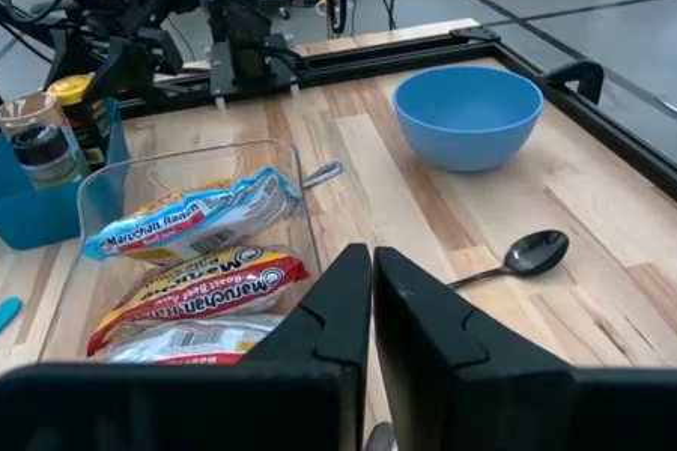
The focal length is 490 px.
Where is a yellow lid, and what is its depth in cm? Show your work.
Location: (66, 89)
Edge pixels: (47, 92), (84, 89)
Size in the image = √((84 - 47)² + (92 - 89)²) = 37 px
Physical size ≈ 3.8 cm
Distance from the camera = focal length × physical size / size in the image = 490 × 3.8 / 37 = 50.3 cm
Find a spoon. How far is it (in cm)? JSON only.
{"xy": [534, 254], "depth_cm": 39.0}
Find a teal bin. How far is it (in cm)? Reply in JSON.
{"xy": [30, 215], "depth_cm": 45.3}
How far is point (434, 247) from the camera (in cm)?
43.5
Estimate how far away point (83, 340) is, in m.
0.386
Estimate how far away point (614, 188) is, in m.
0.473
